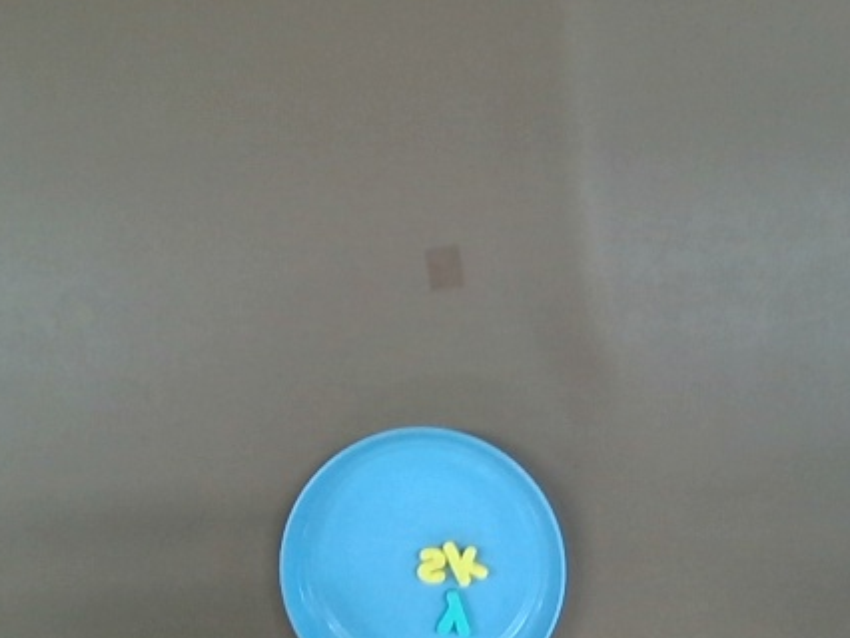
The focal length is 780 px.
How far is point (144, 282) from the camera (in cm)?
56.5
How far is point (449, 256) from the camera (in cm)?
54.8
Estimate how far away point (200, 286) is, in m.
0.562
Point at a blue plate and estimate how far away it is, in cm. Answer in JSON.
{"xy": [408, 491], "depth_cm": 55.1}
